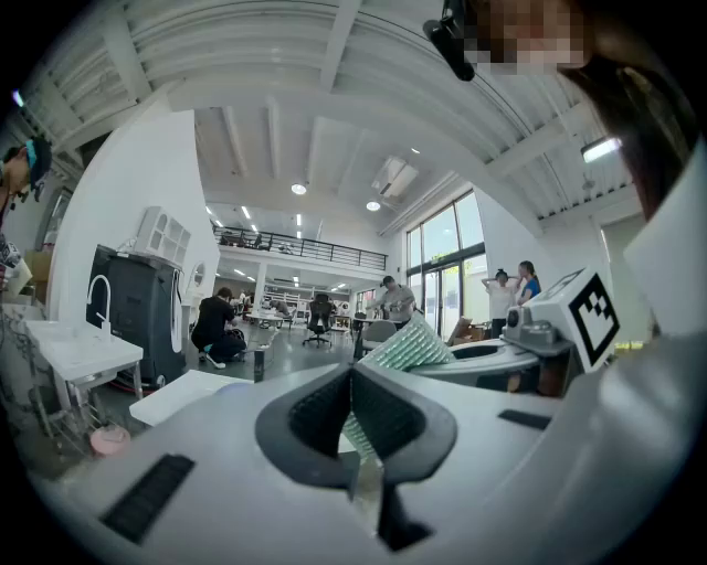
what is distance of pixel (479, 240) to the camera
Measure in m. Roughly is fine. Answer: Approximately 3.49 m.
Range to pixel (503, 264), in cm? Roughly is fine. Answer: Roughly 266 cm from the viewpoint.
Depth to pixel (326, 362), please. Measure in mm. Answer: It's roughly 2475 mm from the lens.
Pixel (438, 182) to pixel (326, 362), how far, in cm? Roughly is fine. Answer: Just about 526 cm.
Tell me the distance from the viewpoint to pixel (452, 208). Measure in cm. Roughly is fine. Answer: It's 442 cm away.
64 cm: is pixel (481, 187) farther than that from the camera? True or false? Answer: True.
